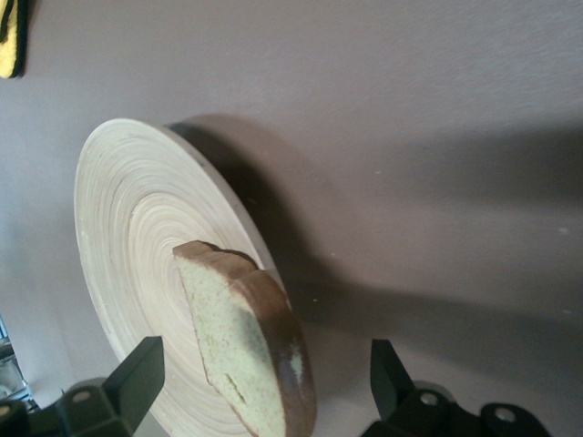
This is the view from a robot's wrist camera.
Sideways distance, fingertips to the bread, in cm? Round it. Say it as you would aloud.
Left by one centimetre
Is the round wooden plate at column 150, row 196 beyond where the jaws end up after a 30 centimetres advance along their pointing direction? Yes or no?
No
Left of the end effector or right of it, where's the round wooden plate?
Left
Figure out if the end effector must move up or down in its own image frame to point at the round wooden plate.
Up
